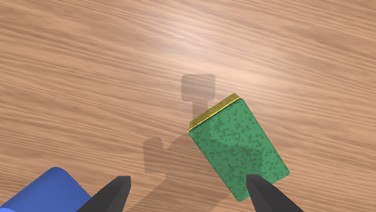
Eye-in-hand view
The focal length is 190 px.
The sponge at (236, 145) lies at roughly 172 millimetres from the camera.
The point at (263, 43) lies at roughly 182 millimetres from the camera.
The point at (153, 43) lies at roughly 184 millimetres from the camera.
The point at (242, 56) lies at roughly 185 millimetres from the camera.
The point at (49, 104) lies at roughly 200 millimetres from the camera.
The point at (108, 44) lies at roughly 185 millimetres from the camera.
